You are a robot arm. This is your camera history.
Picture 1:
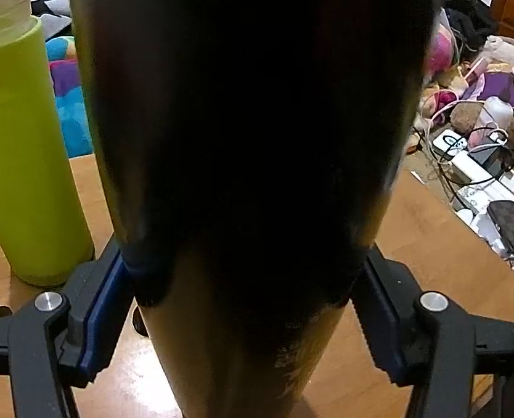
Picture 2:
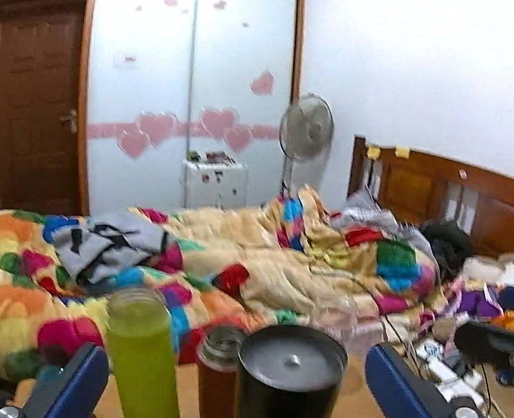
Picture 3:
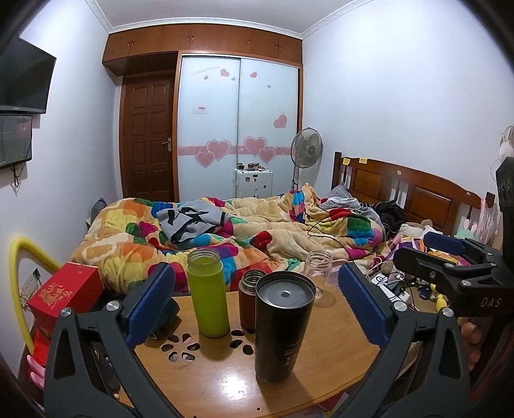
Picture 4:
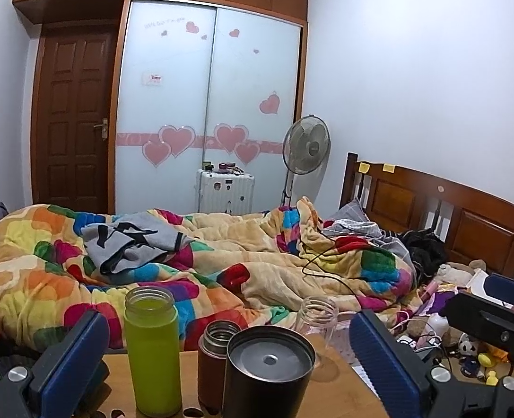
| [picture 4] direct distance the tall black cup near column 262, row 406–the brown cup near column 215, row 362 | 15.8 cm |
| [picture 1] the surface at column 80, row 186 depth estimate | 30.2 cm |
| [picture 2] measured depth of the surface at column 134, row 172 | 215.4 cm |
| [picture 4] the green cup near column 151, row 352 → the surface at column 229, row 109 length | 220.5 cm |
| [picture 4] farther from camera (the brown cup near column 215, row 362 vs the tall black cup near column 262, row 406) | the brown cup |
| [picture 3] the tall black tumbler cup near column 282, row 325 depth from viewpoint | 17.4 cm |
